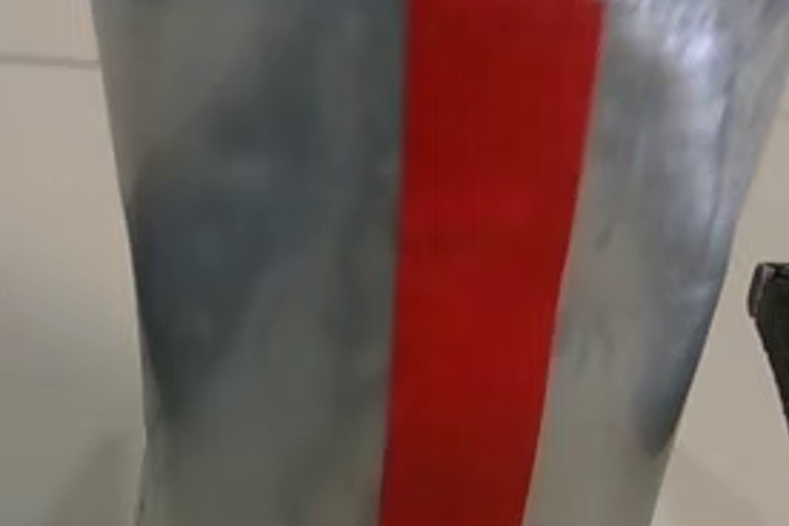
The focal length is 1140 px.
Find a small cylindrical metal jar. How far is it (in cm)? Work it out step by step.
Position in the image: (415, 413)
Opposite edges: (124, 199), (728, 248)
Apparent size = sqrt((728 - 124)**2 + (248 - 199)**2) = 606 px
Real size ~ 4.0 cm
Distance = focal length * real size / apparent size = 1140 * 4.0 / 606 = 7.5 cm
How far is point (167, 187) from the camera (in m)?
0.070
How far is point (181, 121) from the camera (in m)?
0.067
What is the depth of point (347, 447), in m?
0.072
